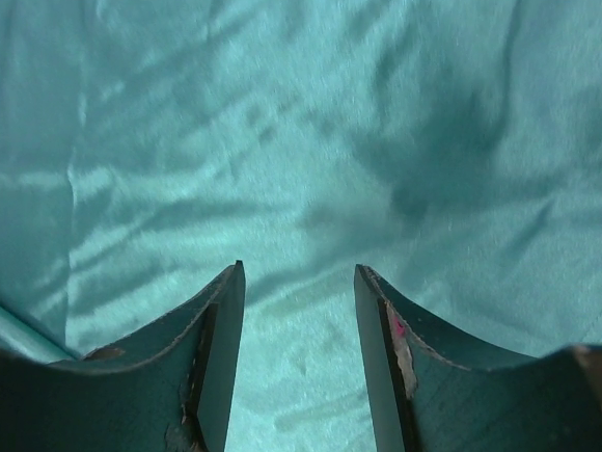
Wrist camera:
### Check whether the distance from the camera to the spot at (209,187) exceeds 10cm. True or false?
true

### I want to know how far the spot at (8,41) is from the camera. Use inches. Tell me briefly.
The spot at (8,41) is at a depth of 7.9in.

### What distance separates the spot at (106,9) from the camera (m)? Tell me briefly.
The spot at (106,9) has a depth from the camera of 0.178m.

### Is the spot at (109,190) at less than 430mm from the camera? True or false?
true

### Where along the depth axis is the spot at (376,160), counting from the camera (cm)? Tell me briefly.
The range from the camera to the spot at (376,160) is 16.0cm.

